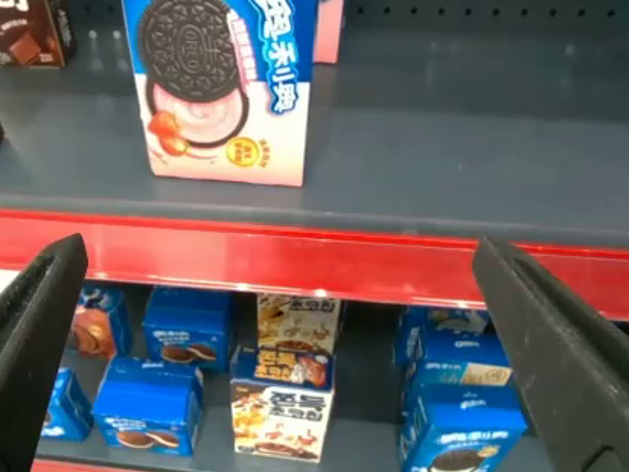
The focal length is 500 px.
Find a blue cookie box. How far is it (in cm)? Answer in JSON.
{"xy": [69, 410], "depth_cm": 59.1}
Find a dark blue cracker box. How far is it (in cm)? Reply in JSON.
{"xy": [188, 312], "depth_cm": 65.5}
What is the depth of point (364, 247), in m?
0.29
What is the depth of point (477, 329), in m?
0.60
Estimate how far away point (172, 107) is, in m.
0.28
